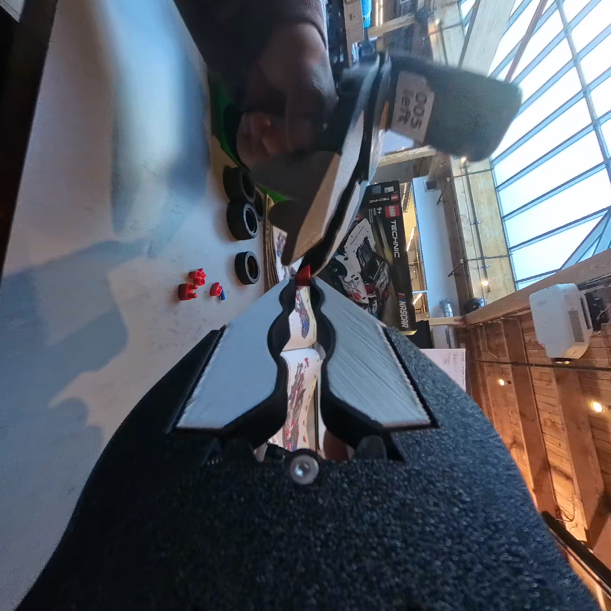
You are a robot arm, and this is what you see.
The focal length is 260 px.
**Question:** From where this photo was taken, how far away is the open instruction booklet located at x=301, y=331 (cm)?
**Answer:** 44.9 cm

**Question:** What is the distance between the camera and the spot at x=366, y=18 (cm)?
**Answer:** 270.1 cm

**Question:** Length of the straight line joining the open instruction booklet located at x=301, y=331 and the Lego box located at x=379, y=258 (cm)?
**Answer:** 39.6 cm

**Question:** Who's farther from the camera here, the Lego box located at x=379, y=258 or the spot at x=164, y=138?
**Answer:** the Lego box located at x=379, y=258

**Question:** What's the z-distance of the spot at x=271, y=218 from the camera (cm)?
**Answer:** 19.7 cm

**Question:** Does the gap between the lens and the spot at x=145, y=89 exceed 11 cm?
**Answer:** yep

